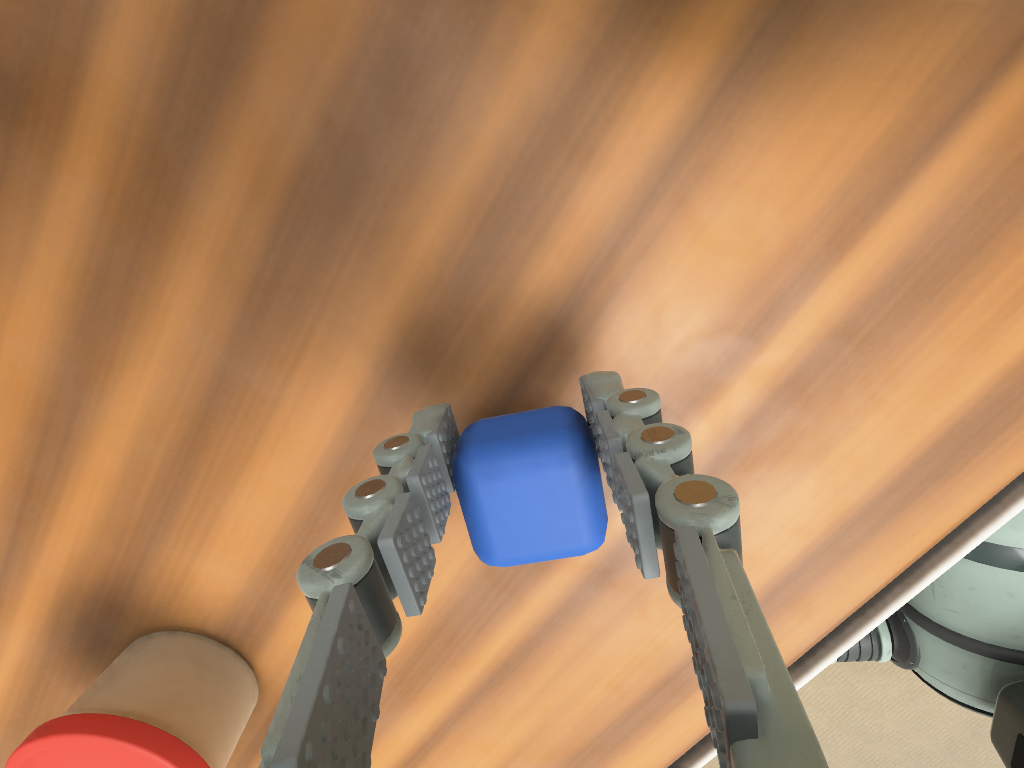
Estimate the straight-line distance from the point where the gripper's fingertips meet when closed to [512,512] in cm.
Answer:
2.2

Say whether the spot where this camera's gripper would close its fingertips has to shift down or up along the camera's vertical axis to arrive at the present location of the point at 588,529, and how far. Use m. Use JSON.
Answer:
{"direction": "down", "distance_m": 0.026}

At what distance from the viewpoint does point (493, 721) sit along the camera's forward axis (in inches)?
10.16

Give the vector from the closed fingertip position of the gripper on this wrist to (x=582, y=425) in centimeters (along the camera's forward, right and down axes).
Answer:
(-0.2, 1.9, -0.6)

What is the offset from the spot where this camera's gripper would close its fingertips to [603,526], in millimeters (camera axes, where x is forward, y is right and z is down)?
(-2, 26, 26)

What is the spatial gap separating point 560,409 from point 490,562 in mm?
54

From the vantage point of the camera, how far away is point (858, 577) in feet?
0.714

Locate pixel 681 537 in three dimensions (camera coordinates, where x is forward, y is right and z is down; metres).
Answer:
(0.080, 0.029, 0.026)

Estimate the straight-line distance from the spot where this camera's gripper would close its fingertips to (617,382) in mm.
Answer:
36

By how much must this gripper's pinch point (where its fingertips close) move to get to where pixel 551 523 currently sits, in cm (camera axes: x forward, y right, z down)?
(-0.7, 0.9, 2.4)

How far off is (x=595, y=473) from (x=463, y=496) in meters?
0.040

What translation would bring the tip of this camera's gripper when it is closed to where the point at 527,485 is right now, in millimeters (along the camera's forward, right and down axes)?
(-11, 2, 11)

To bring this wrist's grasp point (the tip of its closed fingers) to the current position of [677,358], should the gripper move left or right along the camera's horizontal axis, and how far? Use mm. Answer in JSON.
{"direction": "right", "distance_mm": 62}

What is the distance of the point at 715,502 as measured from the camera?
0.085 metres

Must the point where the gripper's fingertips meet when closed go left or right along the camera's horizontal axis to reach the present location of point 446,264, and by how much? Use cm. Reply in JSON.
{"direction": "left", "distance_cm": 2.7}

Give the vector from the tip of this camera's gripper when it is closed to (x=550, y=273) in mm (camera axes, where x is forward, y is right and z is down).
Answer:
(23, 11, -59)

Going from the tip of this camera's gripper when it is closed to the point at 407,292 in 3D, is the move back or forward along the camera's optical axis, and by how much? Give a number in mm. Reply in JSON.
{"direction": "forward", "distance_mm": 26}

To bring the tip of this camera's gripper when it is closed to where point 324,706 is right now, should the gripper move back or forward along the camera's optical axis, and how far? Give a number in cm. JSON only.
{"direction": "back", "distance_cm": 8.0}

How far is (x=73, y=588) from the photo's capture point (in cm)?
23.0

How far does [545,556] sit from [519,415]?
4.5 cm
